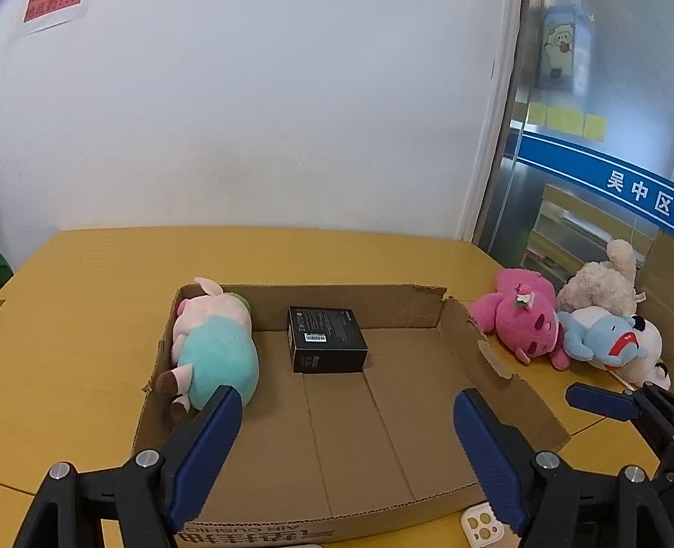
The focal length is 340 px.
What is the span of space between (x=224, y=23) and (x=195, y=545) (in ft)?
3.192

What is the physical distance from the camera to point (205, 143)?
30.40 inches

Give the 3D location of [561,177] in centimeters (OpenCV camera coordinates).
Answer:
(64.0, -29.3, 77.7)

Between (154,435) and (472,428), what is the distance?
0.922 ft

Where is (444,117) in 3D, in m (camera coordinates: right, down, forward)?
(0.313, -0.469, 0.881)

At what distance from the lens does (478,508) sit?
0.266m

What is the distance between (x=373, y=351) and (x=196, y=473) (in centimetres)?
43.6

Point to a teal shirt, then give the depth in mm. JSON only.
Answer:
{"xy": [217, 357], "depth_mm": 312}

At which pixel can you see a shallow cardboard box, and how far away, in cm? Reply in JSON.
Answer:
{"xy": [508, 385], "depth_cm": 38.2}

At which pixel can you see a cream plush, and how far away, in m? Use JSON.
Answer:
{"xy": [600, 281], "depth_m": 0.506}

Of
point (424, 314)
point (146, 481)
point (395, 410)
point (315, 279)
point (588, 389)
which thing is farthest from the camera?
point (315, 279)

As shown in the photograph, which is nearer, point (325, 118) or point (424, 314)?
point (424, 314)

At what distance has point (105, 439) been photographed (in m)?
0.274

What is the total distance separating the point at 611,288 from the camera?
505 mm

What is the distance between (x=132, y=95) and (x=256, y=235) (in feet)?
1.716

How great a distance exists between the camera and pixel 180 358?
30.9 cm

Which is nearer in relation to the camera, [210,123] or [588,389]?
[588,389]

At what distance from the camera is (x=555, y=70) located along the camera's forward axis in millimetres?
725

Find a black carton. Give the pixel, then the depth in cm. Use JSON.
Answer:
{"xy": [326, 338], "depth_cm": 43.8}

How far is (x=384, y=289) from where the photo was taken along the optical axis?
53.0cm

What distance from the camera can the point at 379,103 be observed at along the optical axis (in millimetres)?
827
